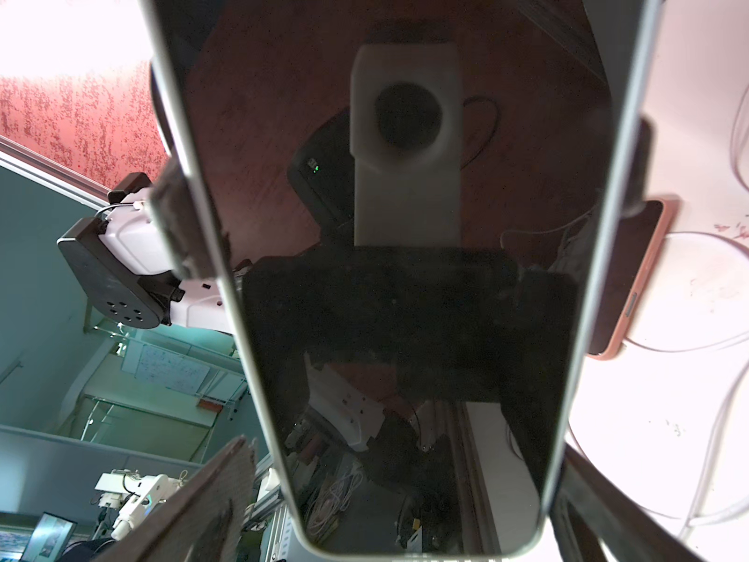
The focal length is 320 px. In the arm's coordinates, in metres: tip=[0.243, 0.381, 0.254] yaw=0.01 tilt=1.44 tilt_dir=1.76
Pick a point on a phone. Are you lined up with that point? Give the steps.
Phone: at (638, 237)
Going straight down, the gripper lands at: (392, 455)
Offset right in the picture ≈ 0.090 m
Offset up in the picture ≈ 0.204 m
Picture right, in the arm's axes = (cos(yaw), sin(yaw)) = (cos(0.01), sin(0.01)) = (1.000, 0.010)
Picture up, in the arm's axes = (-sin(yaw), cos(yaw)) = (-0.010, 1.000)
Move = offset right × picture right + offset up × picture up = 0.090 × (1.000, 0.010) + 0.204 × (-0.010, 1.000) = (0.088, 0.205) m
New position = tip + move = (0.243, 0.381) + (0.088, 0.205) = (0.331, 0.586) m
Distance to move = √(0.088² + 0.205²) = 0.223 m
Lined up (within 0.02 m)? 0.223 ≥ 0.02, so no
